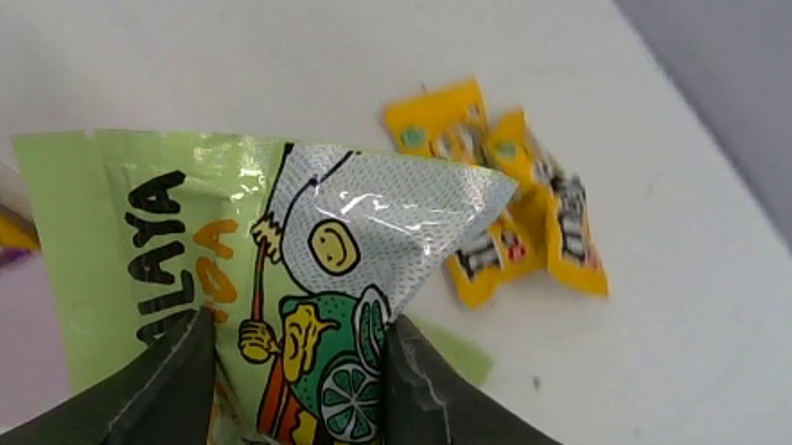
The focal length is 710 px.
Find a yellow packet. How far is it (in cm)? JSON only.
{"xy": [442, 124], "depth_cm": 45.3}
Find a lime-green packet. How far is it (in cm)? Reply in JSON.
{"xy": [306, 244], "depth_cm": 13.4}
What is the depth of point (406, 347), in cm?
12.0
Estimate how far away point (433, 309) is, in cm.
44.4
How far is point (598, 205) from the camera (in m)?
0.480
